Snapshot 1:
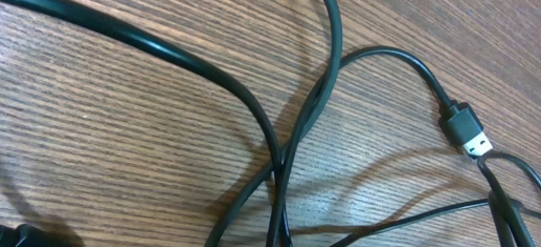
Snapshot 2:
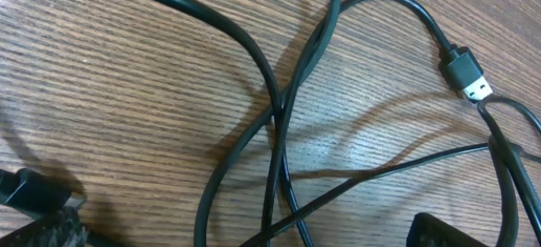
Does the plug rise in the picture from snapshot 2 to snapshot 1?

no

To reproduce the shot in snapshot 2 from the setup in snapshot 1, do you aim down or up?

down

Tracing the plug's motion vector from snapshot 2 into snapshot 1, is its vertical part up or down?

down

